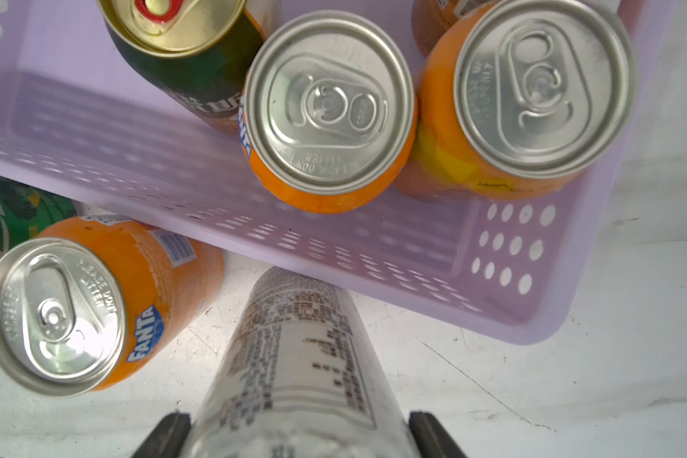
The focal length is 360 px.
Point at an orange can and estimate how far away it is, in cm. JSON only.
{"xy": [91, 295], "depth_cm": 12.9}
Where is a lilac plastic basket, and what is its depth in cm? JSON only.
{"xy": [16, 93], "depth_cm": 24.0}
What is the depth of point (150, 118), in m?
0.238
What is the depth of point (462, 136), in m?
0.118
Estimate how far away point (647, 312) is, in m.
0.223
